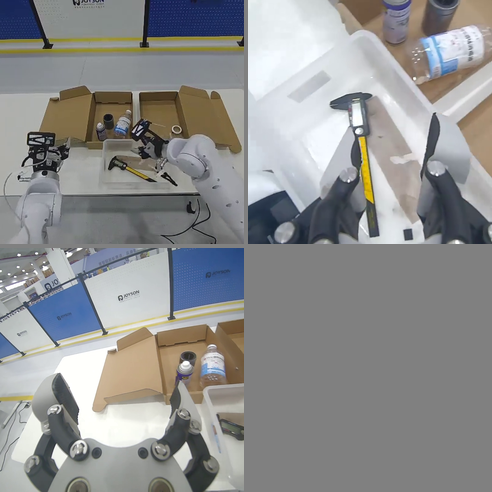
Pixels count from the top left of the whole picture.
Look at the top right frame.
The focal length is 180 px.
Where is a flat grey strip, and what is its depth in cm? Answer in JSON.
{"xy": [394, 163], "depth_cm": 29.9}
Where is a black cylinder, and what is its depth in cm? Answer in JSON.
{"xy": [440, 6], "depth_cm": 26.6}
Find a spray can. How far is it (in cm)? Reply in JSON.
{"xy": [396, 6], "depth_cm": 24.2}
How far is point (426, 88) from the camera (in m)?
0.317
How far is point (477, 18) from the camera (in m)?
0.341
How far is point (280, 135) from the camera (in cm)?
27.8
